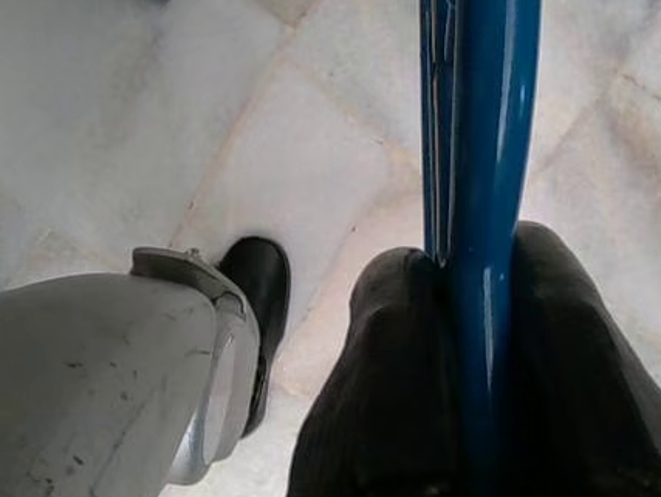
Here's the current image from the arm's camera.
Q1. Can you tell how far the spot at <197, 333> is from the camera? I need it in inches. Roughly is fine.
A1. The spot at <197, 333> sits about 10 inches away.

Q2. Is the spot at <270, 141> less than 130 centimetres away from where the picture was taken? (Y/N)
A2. Y

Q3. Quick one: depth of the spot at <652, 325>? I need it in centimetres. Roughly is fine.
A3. I'd estimate 63 centimetres.

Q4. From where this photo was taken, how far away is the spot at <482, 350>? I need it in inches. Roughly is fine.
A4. I'd estimate 3 inches.

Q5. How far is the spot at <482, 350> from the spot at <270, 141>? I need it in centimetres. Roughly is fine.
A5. Around 55 centimetres.

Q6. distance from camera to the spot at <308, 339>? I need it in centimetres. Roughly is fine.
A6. 61 centimetres, roughly.

